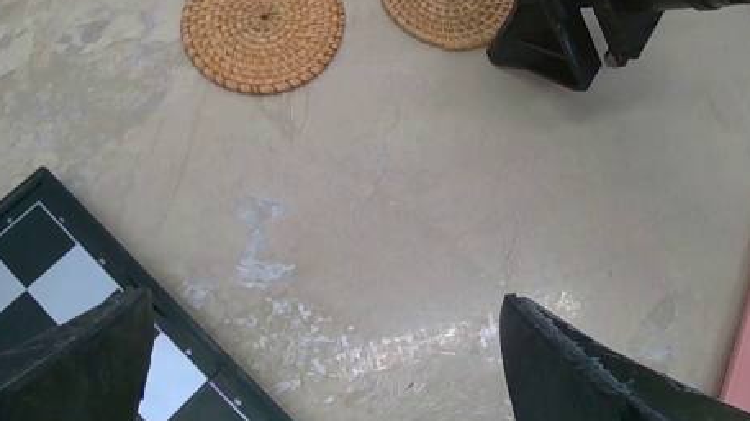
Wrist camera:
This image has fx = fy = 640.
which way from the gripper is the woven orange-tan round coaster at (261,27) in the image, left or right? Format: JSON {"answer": "left"}
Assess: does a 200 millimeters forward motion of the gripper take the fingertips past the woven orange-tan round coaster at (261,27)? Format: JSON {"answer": false}
